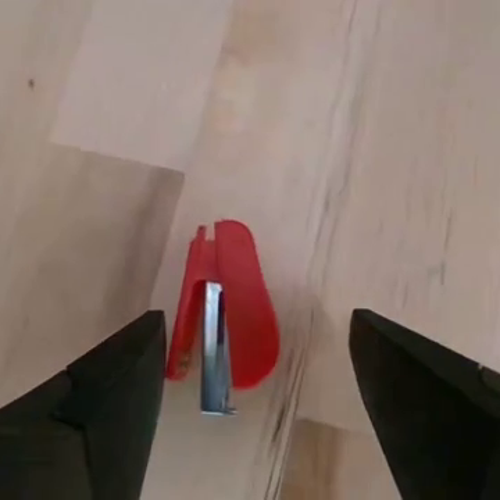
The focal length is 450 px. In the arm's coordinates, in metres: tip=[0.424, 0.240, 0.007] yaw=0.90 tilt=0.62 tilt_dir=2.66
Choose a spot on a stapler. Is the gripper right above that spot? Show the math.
Stapler: pixel (224, 320)
Where the gripper would land: (266, 327)
Offset right in the image ≈ -0.008 m
Offset up in the image ≈ 0.001 m
Image right, in the arm's axes = (cos(yaw), sin(yaw)) = (cos(0.90), sin(0.90)) = (0.622, 0.783)
Image up, in the arm's axes = (-sin(yaw), cos(yaw)) = (-0.783, 0.622)
Move = offset right × image right + offset up × image up = -0.008 × (0.622, 0.783) + 0.001 × (-0.783, 0.622) = (-0.006, -0.006) m
Target = tip + move = (0.424, 0.240) + (-0.006, -0.006) = (0.418, 0.234) m
Distance to move = √((-0.006)² + (-0.006)²) = 0.008 m
Lined up (within 0.02 m)? 0.008 < 0.02, so yes
